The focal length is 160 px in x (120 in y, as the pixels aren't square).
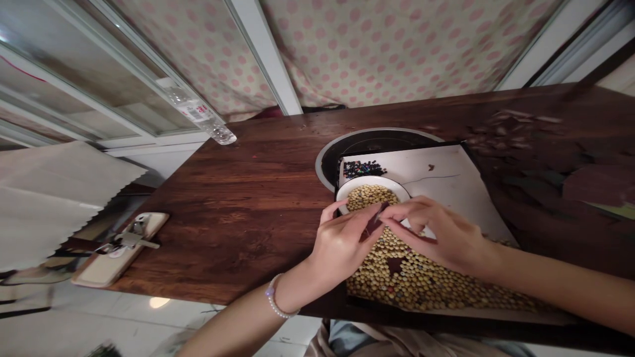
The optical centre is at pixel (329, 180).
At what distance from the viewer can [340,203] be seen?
204 millimetres

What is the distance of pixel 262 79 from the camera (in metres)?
0.517

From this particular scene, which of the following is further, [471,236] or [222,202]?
[222,202]

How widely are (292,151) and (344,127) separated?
0.193 m

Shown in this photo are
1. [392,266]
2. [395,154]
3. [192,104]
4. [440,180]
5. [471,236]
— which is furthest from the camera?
[192,104]

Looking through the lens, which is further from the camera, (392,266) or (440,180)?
(440,180)

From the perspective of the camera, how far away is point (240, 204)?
338 millimetres

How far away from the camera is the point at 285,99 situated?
54.9 cm

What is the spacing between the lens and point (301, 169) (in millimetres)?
380

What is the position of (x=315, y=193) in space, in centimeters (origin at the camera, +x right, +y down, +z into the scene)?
(-2.9, 3.5, 32.7)

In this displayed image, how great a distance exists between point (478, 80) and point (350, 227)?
776mm

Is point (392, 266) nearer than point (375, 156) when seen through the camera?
Yes

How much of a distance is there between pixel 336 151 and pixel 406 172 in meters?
0.179

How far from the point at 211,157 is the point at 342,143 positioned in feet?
1.322

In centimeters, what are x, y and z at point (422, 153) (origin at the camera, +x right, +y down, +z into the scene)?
(20.1, -7.6, 33.6)

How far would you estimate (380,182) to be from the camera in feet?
0.890

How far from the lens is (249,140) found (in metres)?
0.524

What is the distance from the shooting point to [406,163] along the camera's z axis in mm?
327

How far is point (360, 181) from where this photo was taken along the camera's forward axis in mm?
277

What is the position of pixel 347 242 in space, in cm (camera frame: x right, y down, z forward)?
(1.8, 7.9, 14.8)

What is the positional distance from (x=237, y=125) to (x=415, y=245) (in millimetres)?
805

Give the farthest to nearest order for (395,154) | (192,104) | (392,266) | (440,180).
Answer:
(192,104) → (395,154) → (440,180) → (392,266)

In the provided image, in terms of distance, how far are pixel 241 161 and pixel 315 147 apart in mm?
214
